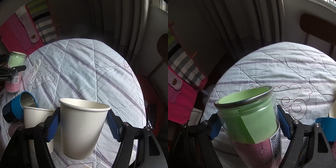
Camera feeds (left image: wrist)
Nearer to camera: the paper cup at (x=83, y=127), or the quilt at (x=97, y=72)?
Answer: The paper cup.
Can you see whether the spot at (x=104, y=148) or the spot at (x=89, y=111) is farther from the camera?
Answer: The spot at (x=104, y=148).
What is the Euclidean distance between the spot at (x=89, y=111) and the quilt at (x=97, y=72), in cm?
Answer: 13.0 centimeters.
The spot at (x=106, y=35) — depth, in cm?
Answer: 76.2 centimeters.
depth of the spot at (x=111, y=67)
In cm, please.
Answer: 18.9 centimeters.
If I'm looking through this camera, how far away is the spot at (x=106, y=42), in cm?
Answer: 84.6 centimeters.
